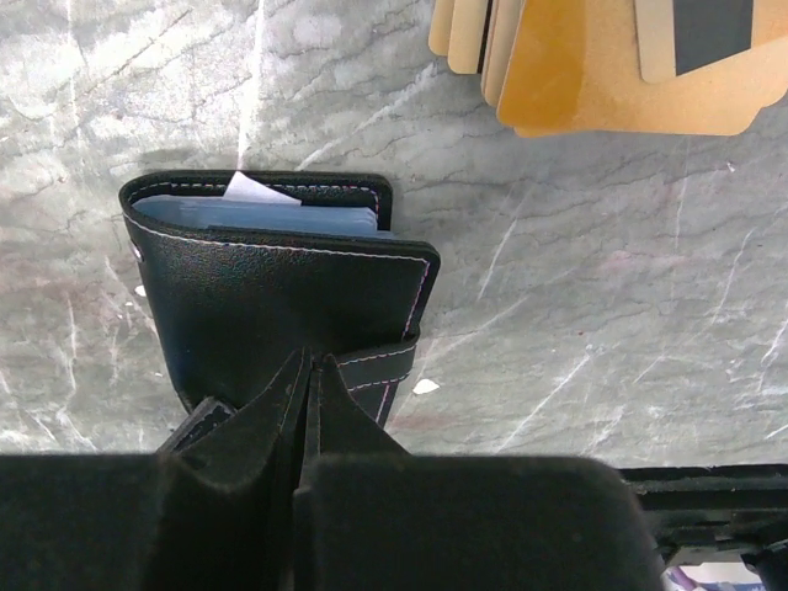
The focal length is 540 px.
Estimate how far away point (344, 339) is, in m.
0.157
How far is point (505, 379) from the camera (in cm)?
19.8
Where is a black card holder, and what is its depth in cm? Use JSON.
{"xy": [259, 294], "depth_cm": 14.6}
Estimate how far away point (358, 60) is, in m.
0.118
